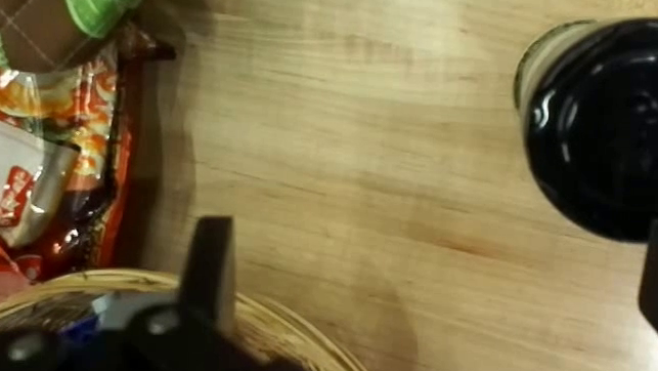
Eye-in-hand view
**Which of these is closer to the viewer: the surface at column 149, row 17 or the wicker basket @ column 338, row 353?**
wicker basket @ column 338, row 353

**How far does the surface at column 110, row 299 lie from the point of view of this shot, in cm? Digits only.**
27.7

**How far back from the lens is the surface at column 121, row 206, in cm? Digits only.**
30.4

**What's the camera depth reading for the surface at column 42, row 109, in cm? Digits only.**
29.1

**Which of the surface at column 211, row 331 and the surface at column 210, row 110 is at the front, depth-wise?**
surface at column 211, row 331

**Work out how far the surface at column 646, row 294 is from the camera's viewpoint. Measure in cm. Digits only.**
16.4

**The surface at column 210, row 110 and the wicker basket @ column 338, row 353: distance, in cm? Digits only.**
11.9

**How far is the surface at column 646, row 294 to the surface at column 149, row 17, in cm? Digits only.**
23.0

